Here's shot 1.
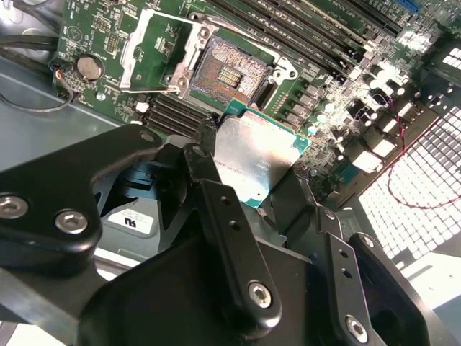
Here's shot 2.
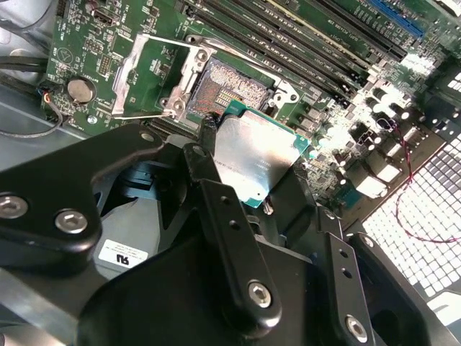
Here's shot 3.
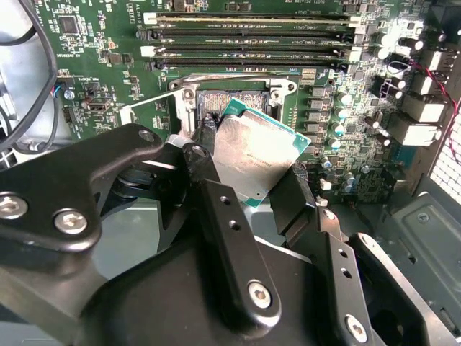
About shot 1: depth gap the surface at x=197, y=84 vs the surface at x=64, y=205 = 190 mm.
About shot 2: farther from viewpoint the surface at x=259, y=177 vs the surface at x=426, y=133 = The surface at x=426, y=133.
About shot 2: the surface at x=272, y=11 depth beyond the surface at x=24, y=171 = 134 mm.
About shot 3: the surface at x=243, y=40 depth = 211 mm.
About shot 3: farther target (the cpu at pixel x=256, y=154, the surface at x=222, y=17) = The surface at x=222, y=17.
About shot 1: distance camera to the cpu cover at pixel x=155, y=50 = 243 mm.
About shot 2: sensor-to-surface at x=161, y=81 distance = 236 mm.
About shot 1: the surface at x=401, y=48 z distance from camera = 235 mm.
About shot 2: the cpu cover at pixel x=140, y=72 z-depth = 231 mm.
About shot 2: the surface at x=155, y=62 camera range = 227 mm.
